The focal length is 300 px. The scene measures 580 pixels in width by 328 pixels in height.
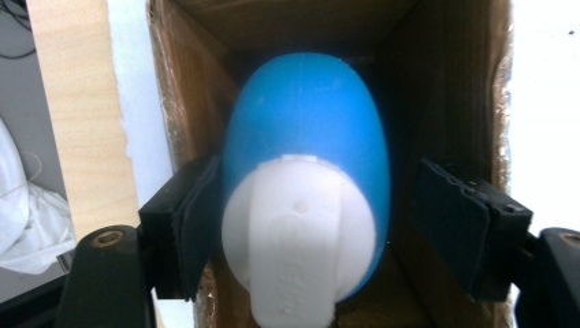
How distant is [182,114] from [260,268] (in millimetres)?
59

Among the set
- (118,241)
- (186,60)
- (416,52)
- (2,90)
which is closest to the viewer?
(118,241)

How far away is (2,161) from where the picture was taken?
955 millimetres

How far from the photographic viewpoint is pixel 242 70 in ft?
0.553

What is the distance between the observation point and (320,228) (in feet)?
0.206

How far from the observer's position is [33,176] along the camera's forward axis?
100.0 centimetres

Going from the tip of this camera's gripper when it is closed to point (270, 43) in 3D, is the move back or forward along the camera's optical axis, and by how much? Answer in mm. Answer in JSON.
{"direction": "forward", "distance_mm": 37}

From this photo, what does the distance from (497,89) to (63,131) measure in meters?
0.346

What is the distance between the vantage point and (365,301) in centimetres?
15.2

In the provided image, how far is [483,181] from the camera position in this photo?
0.250 feet

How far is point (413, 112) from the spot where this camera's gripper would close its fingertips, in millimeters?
61

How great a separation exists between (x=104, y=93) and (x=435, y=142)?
0.949ft

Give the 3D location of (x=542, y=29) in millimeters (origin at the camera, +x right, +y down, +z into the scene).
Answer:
(195, -105, 229)

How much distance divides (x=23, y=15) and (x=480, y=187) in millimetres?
1335

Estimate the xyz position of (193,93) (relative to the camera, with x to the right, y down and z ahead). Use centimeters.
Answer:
(-3.5, -2.5, 10.6)

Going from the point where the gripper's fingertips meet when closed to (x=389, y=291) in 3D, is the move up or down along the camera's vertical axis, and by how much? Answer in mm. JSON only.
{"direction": "down", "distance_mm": 60}

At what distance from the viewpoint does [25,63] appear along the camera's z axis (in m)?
0.960

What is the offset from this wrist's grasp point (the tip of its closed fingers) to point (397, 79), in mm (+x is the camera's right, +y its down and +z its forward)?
(48, -53, 45)

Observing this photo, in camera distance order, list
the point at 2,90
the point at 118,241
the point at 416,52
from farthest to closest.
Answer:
1. the point at 2,90
2. the point at 416,52
3. the point at 118,241

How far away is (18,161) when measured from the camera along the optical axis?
978 mm

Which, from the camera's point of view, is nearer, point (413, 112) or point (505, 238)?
point (505, 238)

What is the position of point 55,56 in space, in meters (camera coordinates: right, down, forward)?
(-0.223, -0.102, 0.279)

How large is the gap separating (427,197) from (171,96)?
8.4cm

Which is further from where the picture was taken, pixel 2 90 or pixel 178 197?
pixel 2 90

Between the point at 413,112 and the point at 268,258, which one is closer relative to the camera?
the point at 268,258

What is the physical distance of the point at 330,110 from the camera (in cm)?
7.9

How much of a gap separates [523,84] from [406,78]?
15.8cm
